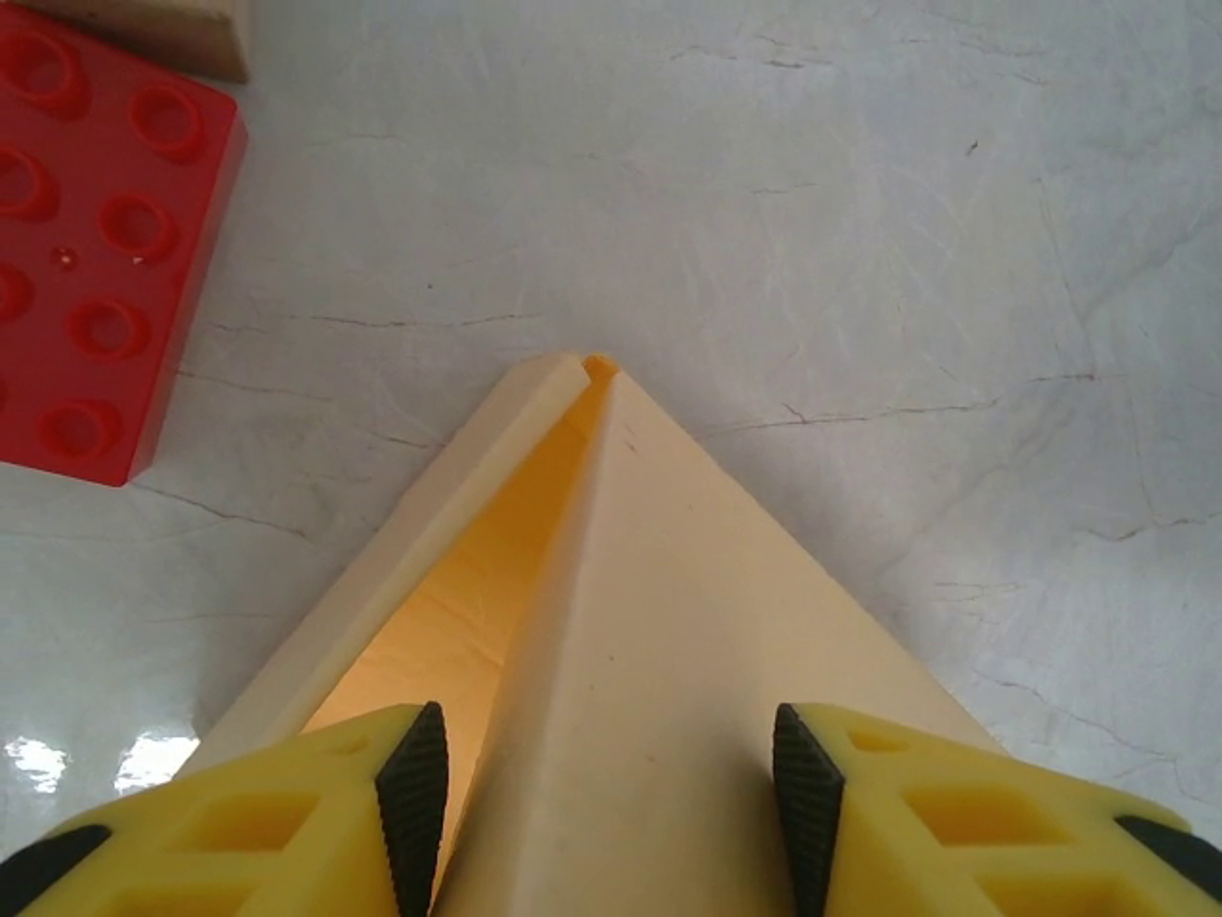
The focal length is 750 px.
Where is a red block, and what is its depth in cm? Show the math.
Location: (121, 151)
Endpoints: (123, 54), (123, 482)
Apparent size = 482 − 54 = 428 px
Actual size ≈ 6.3 cm
Depth = focal length × actual size / apparent size = 750 × 6.3 / 428 = 11.0 cm
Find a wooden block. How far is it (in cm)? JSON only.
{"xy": [197, 37], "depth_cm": 10.9}
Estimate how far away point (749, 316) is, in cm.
17.1
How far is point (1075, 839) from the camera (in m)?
0.059
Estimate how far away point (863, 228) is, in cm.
17.8
